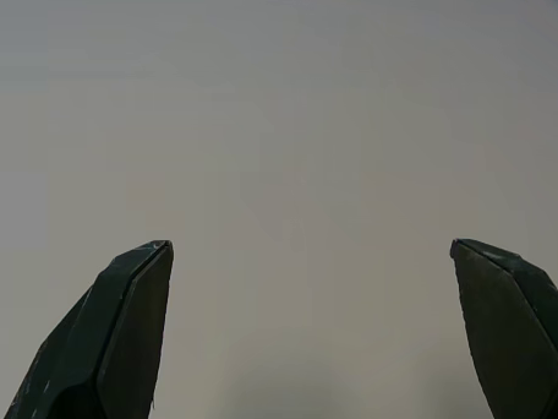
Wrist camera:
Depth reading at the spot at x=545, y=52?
about 46.3 centimeters
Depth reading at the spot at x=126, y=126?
about 35.9 centimeters
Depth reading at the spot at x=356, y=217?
about 27.6 centimeters
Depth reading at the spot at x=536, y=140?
about 33.9 centimeters
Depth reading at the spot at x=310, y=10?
about 55.9 centimeters
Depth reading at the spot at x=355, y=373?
about 20.0 centimeters
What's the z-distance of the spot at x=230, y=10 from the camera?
about 56.2 centimeters
